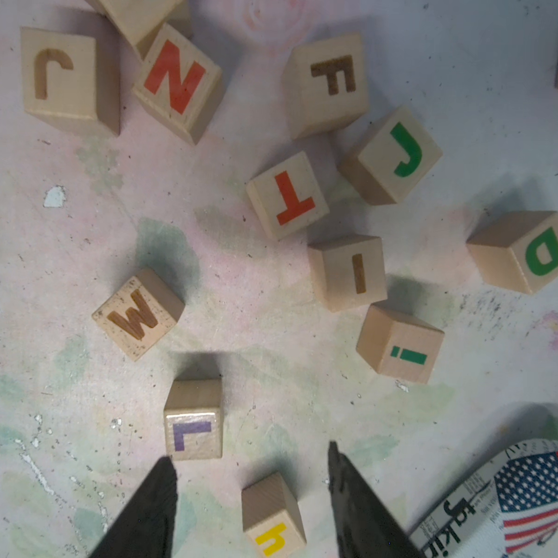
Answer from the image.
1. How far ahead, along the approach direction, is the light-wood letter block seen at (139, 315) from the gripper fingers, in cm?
The light-wood letter block seen at (139, 315) is 7 centimetres ahead.
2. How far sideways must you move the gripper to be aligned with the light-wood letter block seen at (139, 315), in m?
Maybe 0.05 metres left.
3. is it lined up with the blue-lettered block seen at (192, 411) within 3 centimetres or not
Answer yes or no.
No.
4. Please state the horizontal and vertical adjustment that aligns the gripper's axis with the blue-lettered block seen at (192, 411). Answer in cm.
To center the blue-lettered block seen at (192, 411) on the tool axis, the gripper moves 3 centimetres left and 4 centimetres down.
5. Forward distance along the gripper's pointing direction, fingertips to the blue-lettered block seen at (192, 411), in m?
0.06 metres along the approach axis.
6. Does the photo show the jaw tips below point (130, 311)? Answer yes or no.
Yes.
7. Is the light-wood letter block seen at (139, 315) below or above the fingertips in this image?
In the image, the light-wood letter block seen at (139, 315) is above the fingertips.
